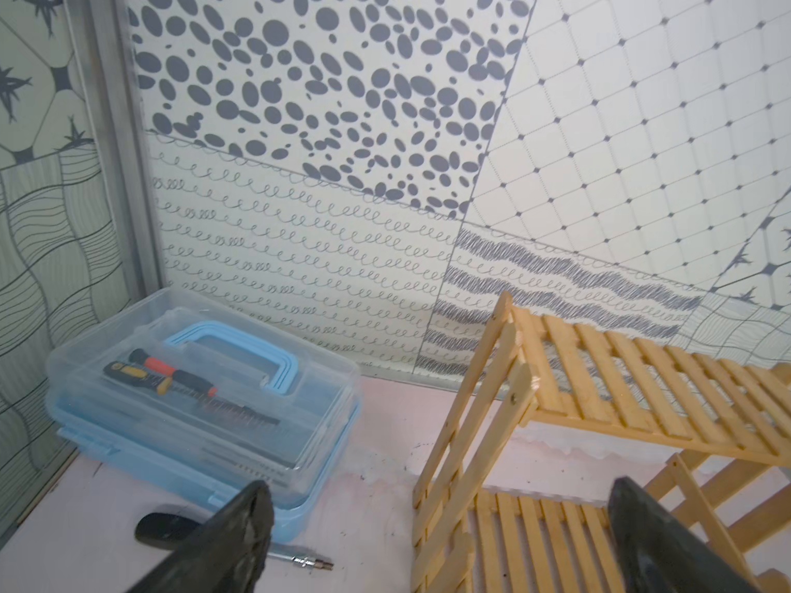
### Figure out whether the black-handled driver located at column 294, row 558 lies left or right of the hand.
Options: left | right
left

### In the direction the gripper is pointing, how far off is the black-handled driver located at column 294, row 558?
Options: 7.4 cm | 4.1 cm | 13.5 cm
13.5 cm

